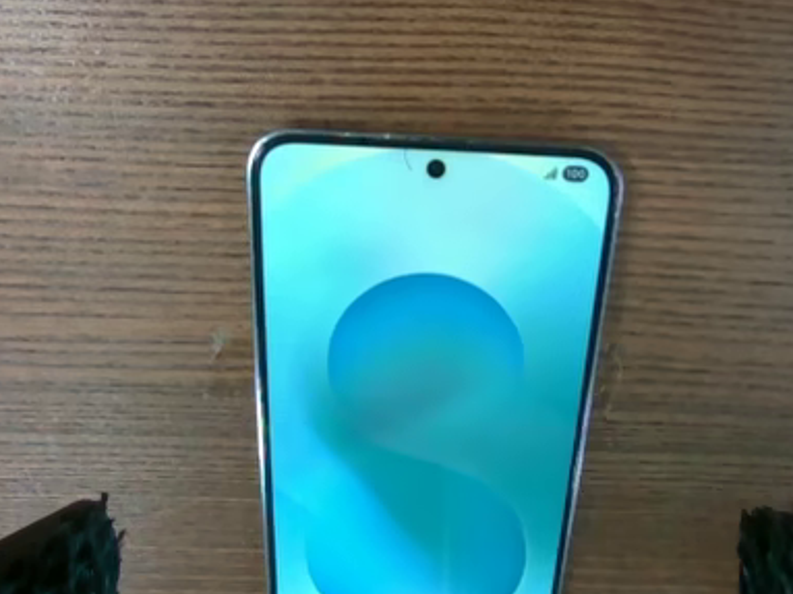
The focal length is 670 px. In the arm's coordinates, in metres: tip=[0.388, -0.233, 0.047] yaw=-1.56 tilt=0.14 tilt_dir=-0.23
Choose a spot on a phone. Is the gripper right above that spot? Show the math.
Phone: at (439, 385)
Where the gripper would land: (429, 389)
Error right in the image ~ 0.002 m
Error up in the image ~ 0.001 m
Image right, in the arm's axes = (cos(yaw), sin(yaw)) = (cos(-1.56), sin(-1.56)) = (0.011, -1.000)
Image up, in the arm's axes = (-sin(yaw), cos(yaw)) = (1.000, 0.011)
Move = error right * image right + error up * image up = 0.002 * (0.011, -1.000) + 0.001 * (1.000, 0.011) = (0.001, -0.002) m
Target = tip + move = (0.388, -0.233) + (0.001, -0.002) = (0.389, -0.235) m
Length of the move = sqrt(0.001**2 + (-0.002)**2) = 0.002 m
Lined up (within 0.02 m)? 0.002 < 0.02, so yes
